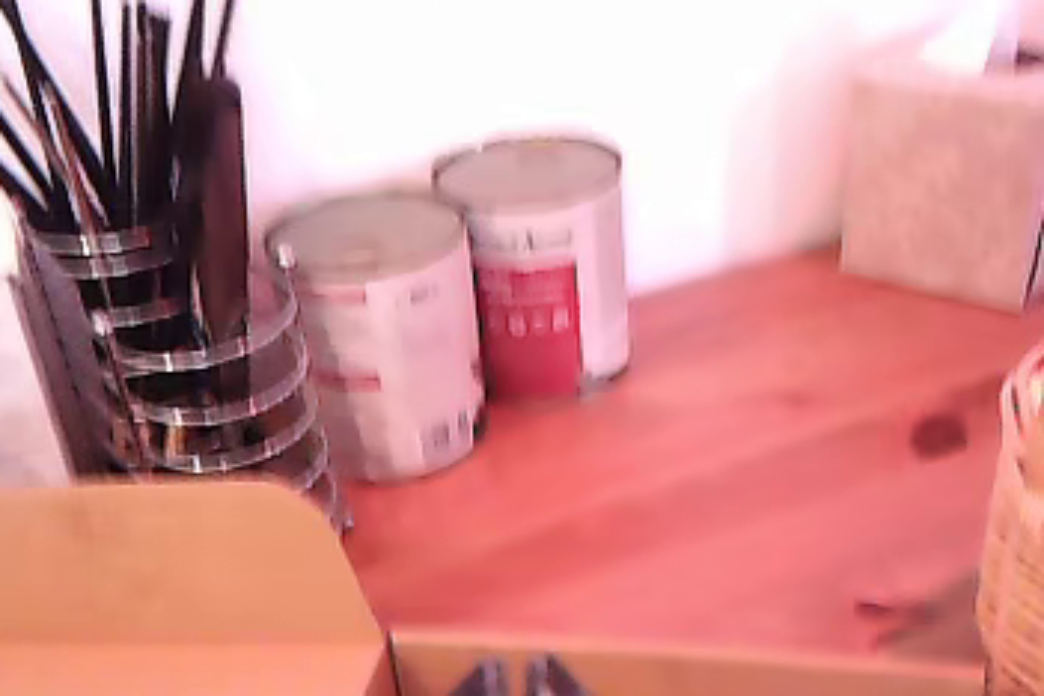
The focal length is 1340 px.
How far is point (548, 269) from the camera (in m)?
0.674
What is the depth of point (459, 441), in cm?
67.4
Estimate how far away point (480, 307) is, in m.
0.695
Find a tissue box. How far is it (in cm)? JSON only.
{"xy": [974, 182], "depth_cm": 73.3}
